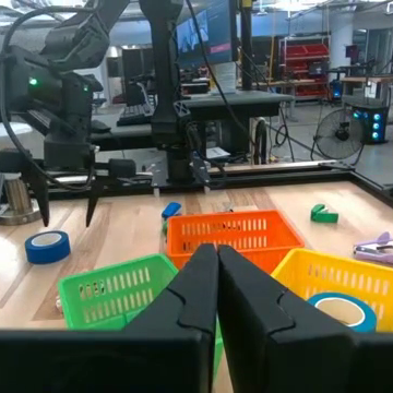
the depth at the yellow bin at (355, 283)? Measure in centimetres.
=> 35.2 cm
Depth estimate for point (79, 157), please. Measure in centimetres.
=> 45.7 cm
How long would a straight line from the yellow bin at (355, 283) to point (272, 26) be? Measure in centimetres.
=> 421.0 cm
How far off is point (308, 132) from whoever took this picture? Measure in centimetres.
=> 364.1 cm
Between point (73, 323) and point (79, 157), what's the distance? Measure in centimetres.
=> 22.5 cm
How far would I have to move to get from point (314, 50) to point (202, 256) in a straight line? Measure in centimetres.
=> 454.6 cm
Judging from the image, how far is point (308, 132) from point (94, 191)? Measure in centimetres.
=> 345.0 cm
What depth does the camera see point (272, 26) at? Measure in centimetres.
=> 399.9 cm
